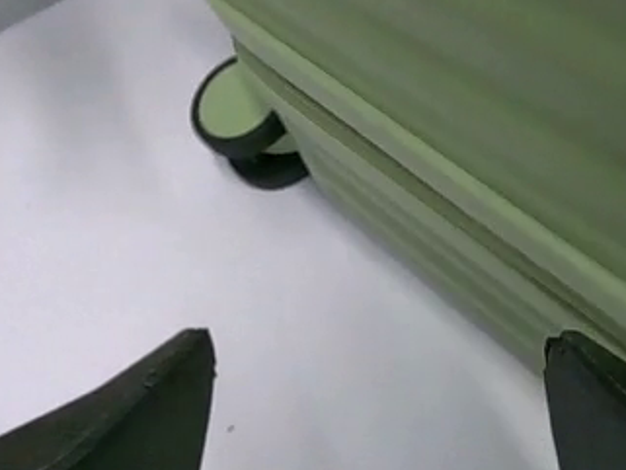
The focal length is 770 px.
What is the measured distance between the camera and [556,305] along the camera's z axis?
0.693ft

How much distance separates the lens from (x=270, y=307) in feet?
1.21

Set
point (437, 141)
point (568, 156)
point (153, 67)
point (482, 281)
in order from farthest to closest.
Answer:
point (153, 67)
point (482, 281)
point (437, 141)
point (568, 156)

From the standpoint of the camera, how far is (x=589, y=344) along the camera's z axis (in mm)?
134

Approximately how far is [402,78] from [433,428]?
0.17m

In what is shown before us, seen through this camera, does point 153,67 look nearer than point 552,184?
No

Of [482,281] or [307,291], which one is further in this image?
[307,291]

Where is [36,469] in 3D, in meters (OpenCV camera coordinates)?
(-0.031, 0.026, 0.088)

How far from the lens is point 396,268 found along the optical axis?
36.2 centimetres

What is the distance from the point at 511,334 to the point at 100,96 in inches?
12.30

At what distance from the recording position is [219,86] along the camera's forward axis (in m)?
0.39

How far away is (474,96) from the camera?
0.17 metres

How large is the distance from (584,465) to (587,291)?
0.07m

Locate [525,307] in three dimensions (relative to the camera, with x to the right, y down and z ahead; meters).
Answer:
(0.066, 0.023, 0.241)

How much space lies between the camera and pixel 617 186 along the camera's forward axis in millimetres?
146

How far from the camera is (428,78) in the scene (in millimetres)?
183

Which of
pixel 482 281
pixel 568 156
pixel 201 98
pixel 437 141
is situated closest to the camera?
pixel 568 156

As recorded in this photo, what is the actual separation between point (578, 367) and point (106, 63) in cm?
43.8

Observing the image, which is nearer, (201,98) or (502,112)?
(502,112)

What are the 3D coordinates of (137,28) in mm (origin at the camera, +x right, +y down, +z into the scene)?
(-115, -135, 516)

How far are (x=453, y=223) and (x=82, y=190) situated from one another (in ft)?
0.90

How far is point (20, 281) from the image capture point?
1.383ft

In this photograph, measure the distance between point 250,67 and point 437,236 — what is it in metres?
0.10
